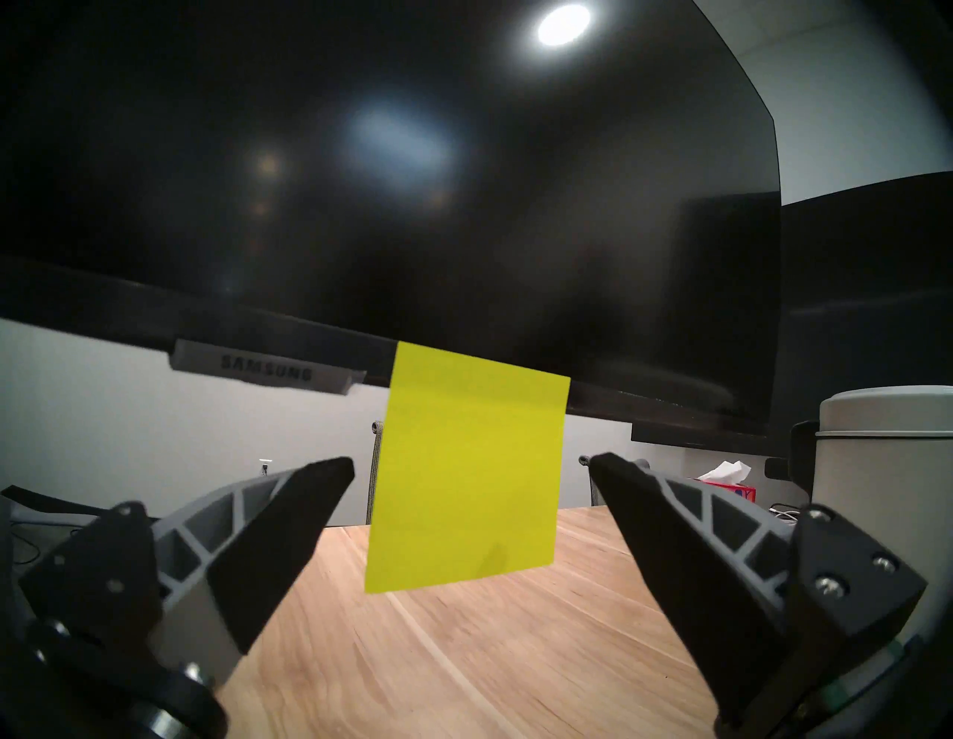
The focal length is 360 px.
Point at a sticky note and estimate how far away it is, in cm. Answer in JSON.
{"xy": [471, 445], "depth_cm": 12.2}
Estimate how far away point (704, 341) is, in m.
0.218
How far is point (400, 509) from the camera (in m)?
0.108
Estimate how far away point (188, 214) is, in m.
0.075
